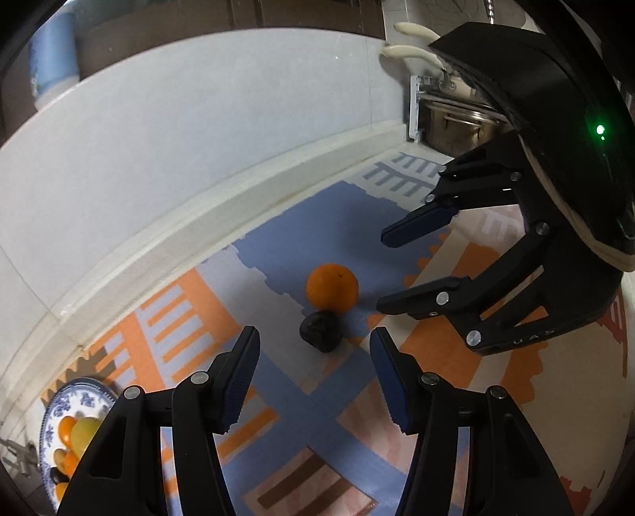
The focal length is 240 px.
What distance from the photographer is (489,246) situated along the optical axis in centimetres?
22.8

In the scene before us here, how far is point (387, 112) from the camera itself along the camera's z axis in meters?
0.42

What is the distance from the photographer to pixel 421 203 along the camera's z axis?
0.30m

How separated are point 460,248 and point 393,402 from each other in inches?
8.41

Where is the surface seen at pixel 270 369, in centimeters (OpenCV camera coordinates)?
(-3.2, 7.3, 16.6)

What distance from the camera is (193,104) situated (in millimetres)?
189

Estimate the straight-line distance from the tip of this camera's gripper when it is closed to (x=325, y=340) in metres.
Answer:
0.03

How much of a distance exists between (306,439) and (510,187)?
19.3 cm

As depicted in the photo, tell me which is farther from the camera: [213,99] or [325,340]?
[213,99]

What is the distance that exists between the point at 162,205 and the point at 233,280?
0.12 m

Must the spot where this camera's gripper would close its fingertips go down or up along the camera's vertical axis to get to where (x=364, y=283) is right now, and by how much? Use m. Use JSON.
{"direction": "up", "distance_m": 0.022}

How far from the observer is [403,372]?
80 mm

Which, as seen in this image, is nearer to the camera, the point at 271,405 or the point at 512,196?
the point at 512,196

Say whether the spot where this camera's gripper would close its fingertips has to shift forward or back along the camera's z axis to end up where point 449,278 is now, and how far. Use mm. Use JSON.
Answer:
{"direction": "back", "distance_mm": 24}

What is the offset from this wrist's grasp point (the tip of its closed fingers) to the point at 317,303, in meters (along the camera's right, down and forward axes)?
(0.002, -0.009, 0.049)

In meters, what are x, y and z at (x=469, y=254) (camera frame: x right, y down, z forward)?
(0.165, -0.016, 0.223)

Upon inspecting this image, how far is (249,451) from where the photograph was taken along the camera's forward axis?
0.12 m

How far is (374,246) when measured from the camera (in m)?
0.24

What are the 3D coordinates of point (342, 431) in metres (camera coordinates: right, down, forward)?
(0.018, 0.103, 0.130)

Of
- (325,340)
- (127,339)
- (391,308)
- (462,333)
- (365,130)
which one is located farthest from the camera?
(365,130)

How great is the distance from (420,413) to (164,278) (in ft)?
0.90

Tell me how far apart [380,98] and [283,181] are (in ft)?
0.94

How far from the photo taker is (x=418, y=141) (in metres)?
0.48

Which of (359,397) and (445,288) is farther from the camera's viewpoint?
(359,397)

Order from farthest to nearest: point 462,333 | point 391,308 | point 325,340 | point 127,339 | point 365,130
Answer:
point 365,130 → point 127,339 → point 325,340 → point 391,308 → point 462,333

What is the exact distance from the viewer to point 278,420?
0.454 ft

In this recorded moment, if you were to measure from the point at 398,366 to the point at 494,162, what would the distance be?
0.420 feet
